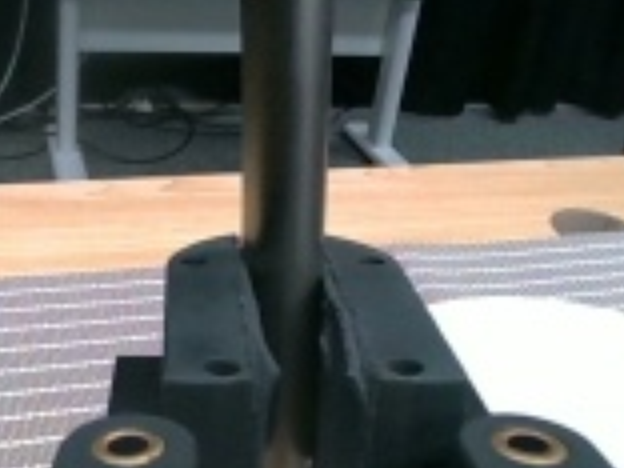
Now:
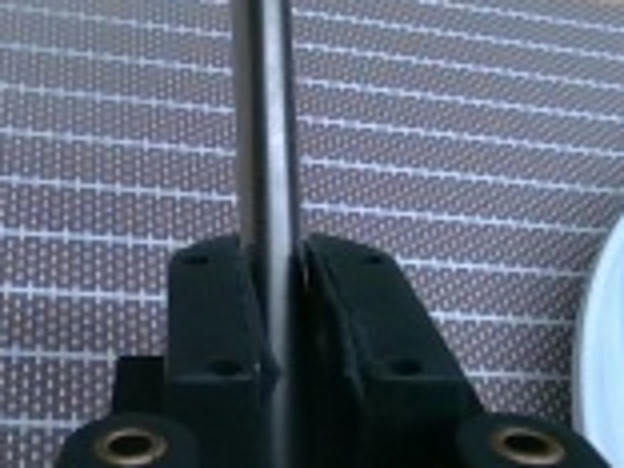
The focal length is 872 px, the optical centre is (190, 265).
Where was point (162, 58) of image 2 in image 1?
[76, 340]
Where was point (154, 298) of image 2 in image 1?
hidden
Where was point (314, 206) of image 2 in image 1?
hidden
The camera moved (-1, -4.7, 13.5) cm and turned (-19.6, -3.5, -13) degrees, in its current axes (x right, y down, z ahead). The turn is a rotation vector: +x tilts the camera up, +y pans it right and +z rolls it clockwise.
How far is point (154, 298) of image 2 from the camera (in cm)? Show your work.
In image 1: hidden, so can't triangulate
Depth ~ 15.8 cm
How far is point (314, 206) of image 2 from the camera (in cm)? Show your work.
In image 1: hidden, so can't triangulate
Depth ~ 17.9 cm
